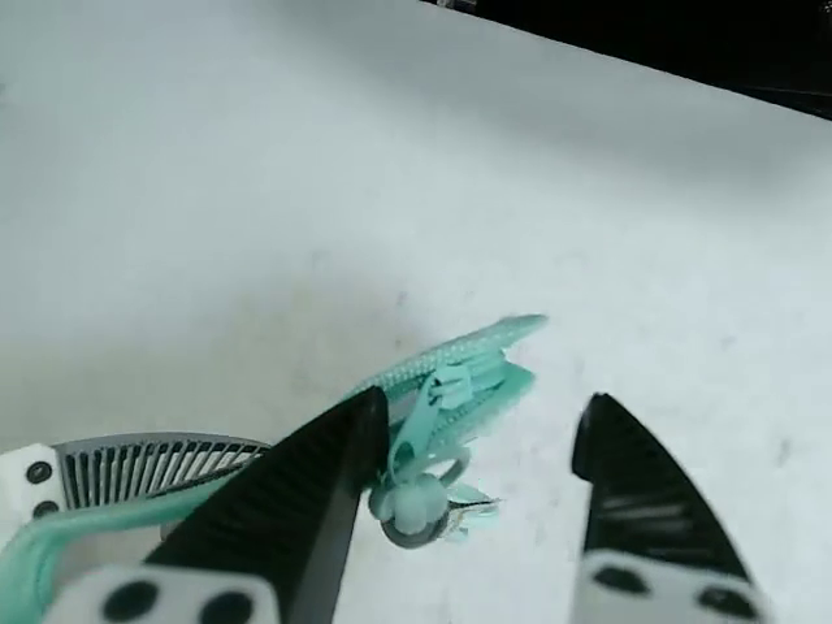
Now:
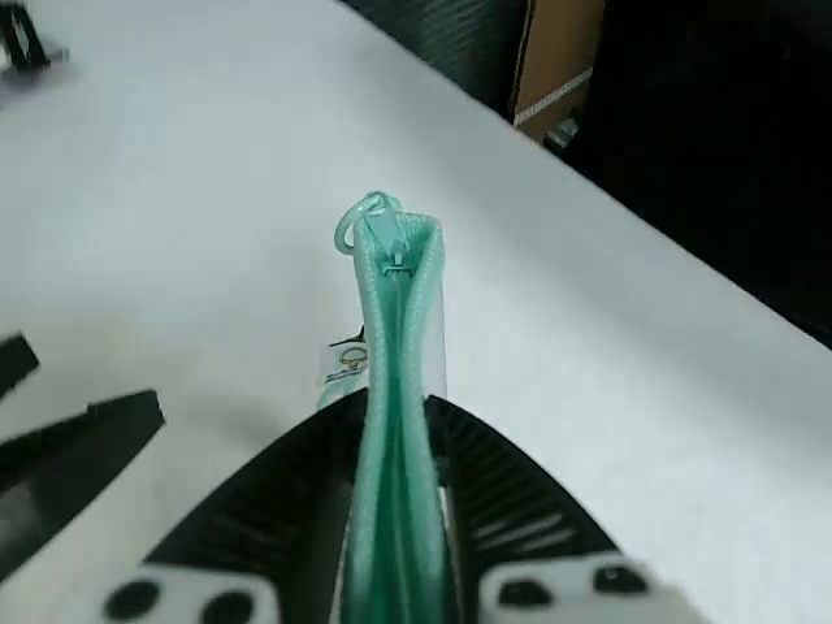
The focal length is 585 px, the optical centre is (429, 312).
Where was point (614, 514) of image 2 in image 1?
[579, 284]
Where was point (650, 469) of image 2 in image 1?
[605, 239]
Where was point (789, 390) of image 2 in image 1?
[724, 132]
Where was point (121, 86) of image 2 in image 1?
[33, 54]
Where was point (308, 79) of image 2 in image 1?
out of view
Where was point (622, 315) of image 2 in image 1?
[554, 113]
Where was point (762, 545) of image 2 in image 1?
[718, 271]
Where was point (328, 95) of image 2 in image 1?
out of view
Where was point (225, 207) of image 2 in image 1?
[162, 131]
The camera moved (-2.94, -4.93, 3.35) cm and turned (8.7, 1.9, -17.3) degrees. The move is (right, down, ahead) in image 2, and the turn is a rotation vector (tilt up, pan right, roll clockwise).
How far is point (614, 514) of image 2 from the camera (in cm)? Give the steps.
Match in image 1: (579, 284)
Lens distortion: small
Corrected for the turn = (579, 284) rotated by (-8.7, -1.9, 17.3) degrees = (548, 415)
Parallax in y = 415 - 514 = -99 px
Pixels from centre = 415 - 312 = 103 px
Depth = (focal length * move down - pixels from centre * move ahead) / parallax = (585 * (-4.93) - 103 * 3.35) / (-99) = (-2884.05 - 345.05) / (-99) = -3229.1 / (-99) = 32.6 cm
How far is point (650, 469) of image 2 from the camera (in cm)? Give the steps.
Match in image 1: (605, 239)
Lens distortion: small
Corrected for the turn = (605, 239) rotated by (-8.7, -1.9, 17.3) degrees = (585, 379)
Parallax in y = 379 - 469 = -90 px
Pixels from centre = 379 - 312 = 67 px
Depth = (focal length * move down - pixels from centre * move ahead) / parallax = (585 * (-4.93) - 67 * 3.35) / (-90) = (-2884.05 - 224.45) / (-90) = -3108.5 / (-90) = 34.5 cm
